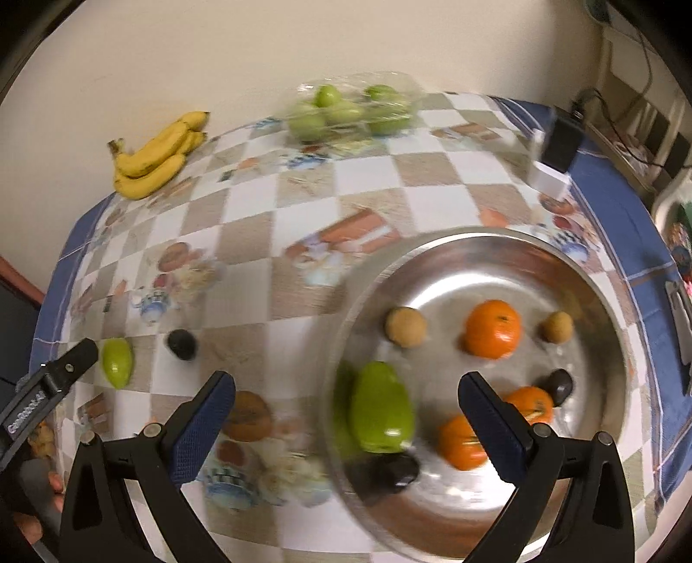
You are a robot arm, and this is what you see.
Which one is farther, camera-wise: the point at [278, 405] or the point at [476, 464]? point at [278, 405]
Give an estimate of the distance between the steel bowl at [555, 278] and the point at [278, 405]. Give it in centimeters. 23.8
Would the point at [453, 125] be farther from the viewpoint than the steel bowl at [555, 278]? Yes or no? Yes.
Next: the point at [248, 449] or the point at [446, 177], which is closer to the camera? point at [248, 449]
How far off is the point at [331, 454] from whoever took this picture? Give it in centimeters. 13.1
